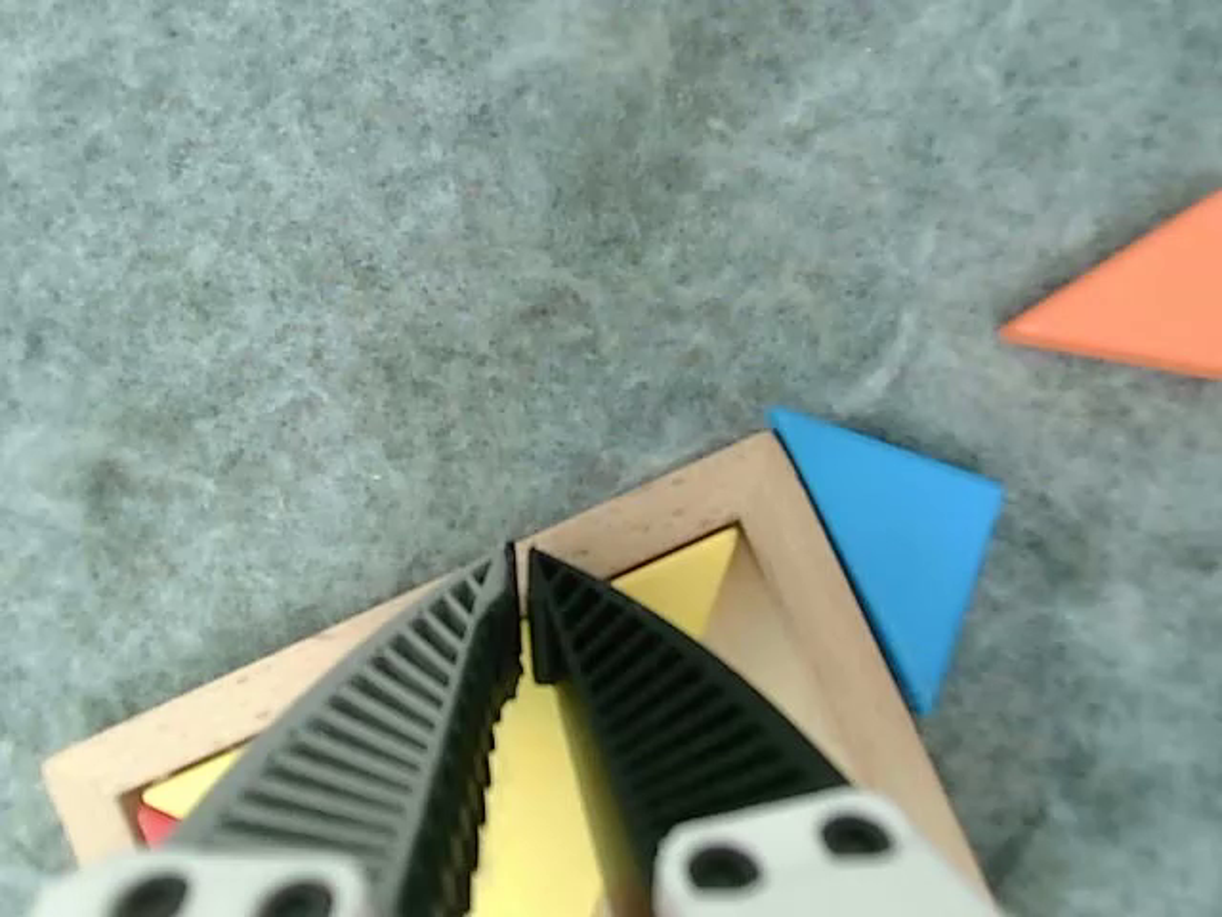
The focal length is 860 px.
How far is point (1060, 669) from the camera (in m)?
0.115
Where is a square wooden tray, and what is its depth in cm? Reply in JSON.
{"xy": [669, 505], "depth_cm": 11.9}
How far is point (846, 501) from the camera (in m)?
0.115
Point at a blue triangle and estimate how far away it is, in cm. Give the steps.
Location: (888, 537)
Opposite edges: (843, 565), (999, 488)
Apparent size = sqrt((999 - 843)^2 + (565 - 488)^2) = 174 px
True size: about 2.2 cm
Distance from the camera = focal length * true size / apparent size = 860 * 2.2 / 174 = 10.9 cm
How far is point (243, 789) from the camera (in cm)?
8.3
